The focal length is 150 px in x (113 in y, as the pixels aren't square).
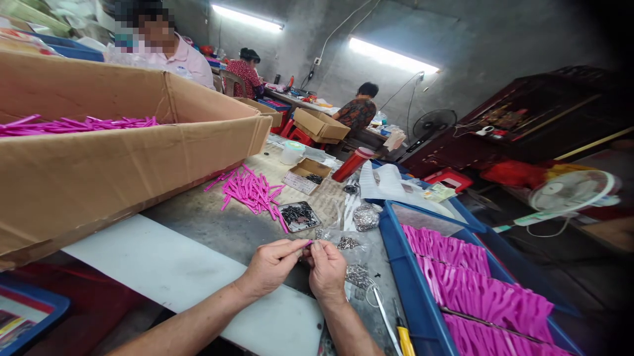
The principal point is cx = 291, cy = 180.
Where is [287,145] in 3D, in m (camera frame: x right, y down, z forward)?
(-0.015, -0.163, 0.544)

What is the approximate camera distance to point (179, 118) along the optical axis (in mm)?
504

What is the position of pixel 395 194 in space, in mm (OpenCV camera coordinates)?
(366, 68, 543)

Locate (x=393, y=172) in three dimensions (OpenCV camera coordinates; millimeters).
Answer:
(437, -42, 661)

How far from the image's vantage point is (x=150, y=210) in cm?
30.8

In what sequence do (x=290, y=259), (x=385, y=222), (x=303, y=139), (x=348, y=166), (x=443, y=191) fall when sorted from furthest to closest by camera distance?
(x=303, y=139)
(x=443, y=191)
(x=348, y=166)
(x=385, y=222)
(x=290, y=259)

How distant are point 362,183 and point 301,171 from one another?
24.4cm

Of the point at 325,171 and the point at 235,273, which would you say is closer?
the point at 235,273

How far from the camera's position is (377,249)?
408 mm

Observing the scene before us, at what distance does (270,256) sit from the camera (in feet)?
0.716

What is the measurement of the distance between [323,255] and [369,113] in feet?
6.274

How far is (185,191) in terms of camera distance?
0.361 metres

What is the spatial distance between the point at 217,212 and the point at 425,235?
543 mm

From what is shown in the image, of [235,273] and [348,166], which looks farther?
[348,166]

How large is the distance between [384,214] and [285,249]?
1.265 feet

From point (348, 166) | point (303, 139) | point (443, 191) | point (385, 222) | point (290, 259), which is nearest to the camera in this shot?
point (290, 259)

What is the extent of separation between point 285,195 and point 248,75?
2.142 m

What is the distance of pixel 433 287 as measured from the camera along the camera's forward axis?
285 millimetres

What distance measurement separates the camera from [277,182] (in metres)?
0.518

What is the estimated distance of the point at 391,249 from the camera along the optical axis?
396 mm

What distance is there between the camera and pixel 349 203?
53.6 centimetres

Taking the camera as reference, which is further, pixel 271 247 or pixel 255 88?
pixel 255 88

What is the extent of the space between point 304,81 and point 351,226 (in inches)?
118.62
